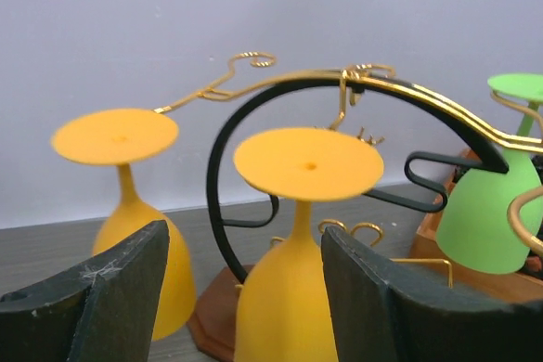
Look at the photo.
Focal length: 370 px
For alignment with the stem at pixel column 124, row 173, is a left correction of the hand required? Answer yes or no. Yes
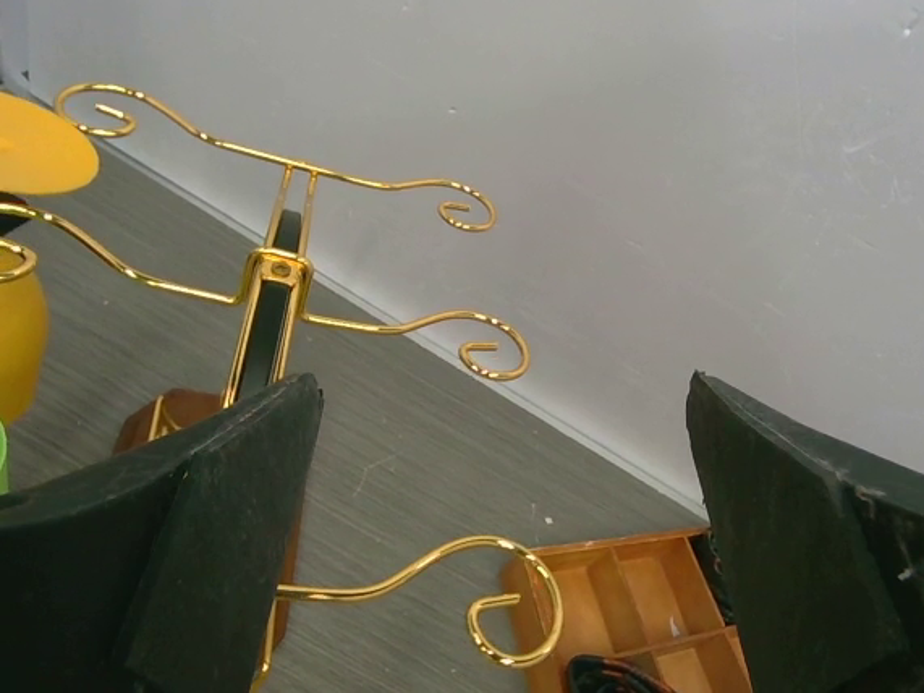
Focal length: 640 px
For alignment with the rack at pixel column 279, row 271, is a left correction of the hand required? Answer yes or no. Yes
